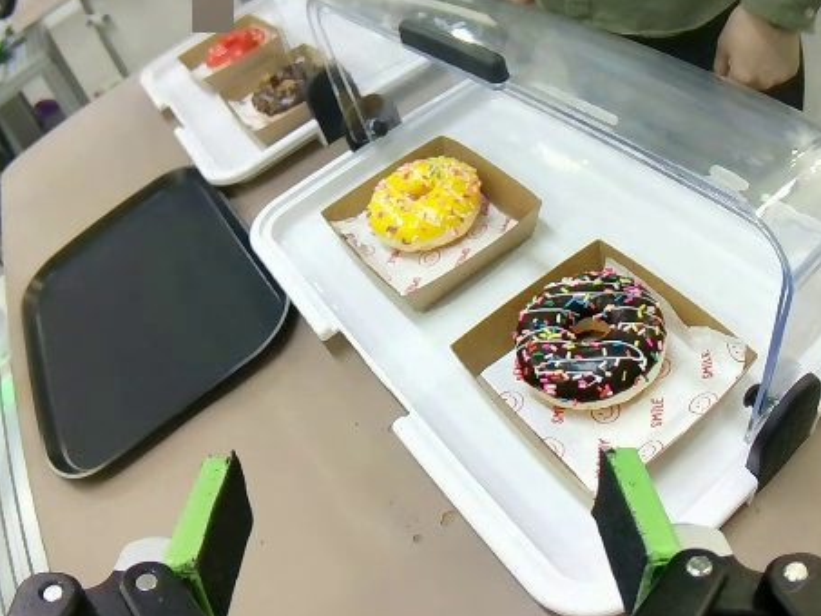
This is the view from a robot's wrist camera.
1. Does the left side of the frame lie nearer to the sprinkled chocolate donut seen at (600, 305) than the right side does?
No
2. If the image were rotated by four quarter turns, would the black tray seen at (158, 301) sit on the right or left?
Left
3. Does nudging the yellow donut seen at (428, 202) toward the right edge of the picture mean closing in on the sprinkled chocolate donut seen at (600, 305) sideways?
Yes
